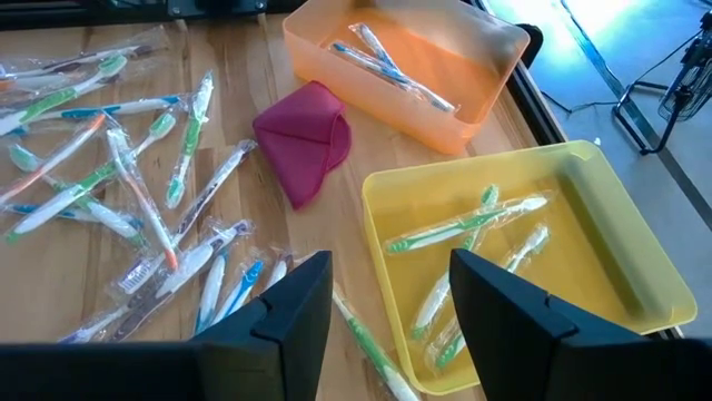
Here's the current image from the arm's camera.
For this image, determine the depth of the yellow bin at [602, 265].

37 centimetres

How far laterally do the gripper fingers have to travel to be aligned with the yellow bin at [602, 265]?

right by 24 centimetres

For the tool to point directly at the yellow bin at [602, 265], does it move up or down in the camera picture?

down

